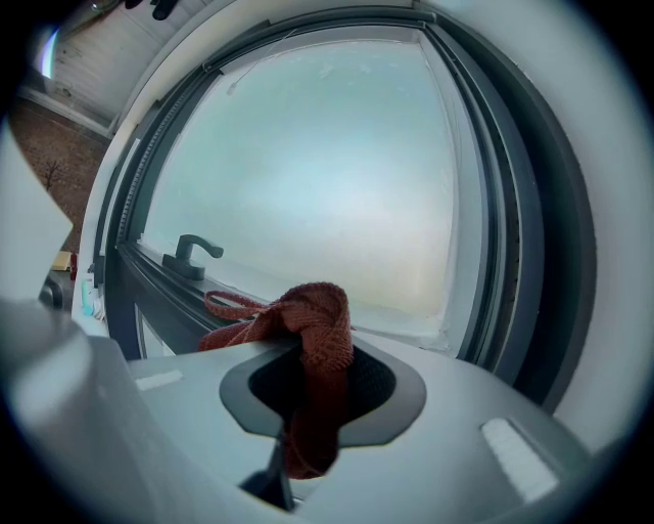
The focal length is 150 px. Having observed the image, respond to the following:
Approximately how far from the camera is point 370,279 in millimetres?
170

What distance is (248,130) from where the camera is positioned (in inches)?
9.46

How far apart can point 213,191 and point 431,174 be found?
1.175 feet

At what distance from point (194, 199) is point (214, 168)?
0.076m

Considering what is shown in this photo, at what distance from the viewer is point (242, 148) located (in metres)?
0.236

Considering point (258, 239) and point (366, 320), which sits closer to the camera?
point (366, 320)

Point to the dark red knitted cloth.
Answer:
(318,326)

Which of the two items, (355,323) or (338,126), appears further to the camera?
(338,126)

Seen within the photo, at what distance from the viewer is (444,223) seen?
0.155 meters

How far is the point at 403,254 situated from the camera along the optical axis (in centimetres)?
16.5

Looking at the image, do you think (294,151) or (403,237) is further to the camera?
(294,151)

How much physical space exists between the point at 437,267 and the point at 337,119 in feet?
0.850

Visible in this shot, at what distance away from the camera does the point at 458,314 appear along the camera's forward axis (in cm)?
12.1

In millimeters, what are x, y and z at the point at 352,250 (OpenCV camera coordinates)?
(31, -7, 178)

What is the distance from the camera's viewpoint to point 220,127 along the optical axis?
27.2 centimetres

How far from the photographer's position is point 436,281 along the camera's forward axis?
15.2 centimetres

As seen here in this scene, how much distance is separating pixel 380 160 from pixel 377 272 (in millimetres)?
147

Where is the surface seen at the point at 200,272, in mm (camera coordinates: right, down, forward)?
(-188, 25, 196)
